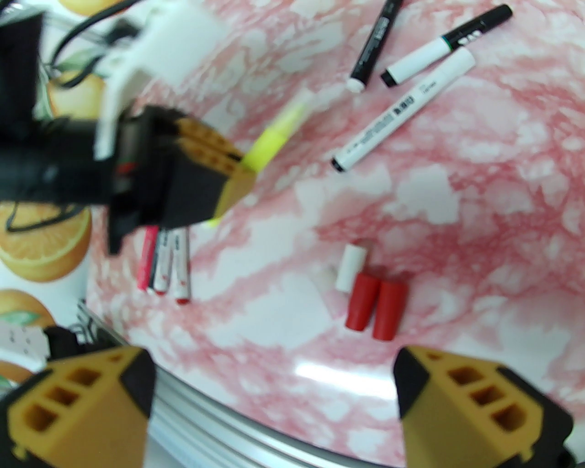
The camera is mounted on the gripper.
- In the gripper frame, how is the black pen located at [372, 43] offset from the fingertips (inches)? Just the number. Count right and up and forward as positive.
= 3.1, 4.7, 7.9
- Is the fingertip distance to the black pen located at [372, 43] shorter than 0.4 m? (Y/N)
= Y
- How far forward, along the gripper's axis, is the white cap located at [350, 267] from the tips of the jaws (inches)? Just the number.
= 4.1
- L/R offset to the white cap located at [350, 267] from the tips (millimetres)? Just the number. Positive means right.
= 48
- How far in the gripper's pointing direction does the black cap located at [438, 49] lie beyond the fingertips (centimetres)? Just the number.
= 15.8
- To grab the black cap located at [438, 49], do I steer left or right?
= right
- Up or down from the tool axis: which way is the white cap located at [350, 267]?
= down
